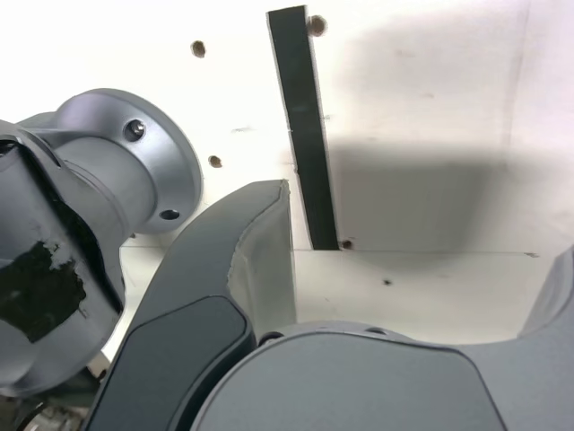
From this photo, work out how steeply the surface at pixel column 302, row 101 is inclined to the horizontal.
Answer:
~1°
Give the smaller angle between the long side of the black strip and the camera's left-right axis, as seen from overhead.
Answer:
~79°
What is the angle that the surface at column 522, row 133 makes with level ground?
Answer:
~0°
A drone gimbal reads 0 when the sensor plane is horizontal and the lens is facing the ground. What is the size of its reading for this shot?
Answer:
~38°
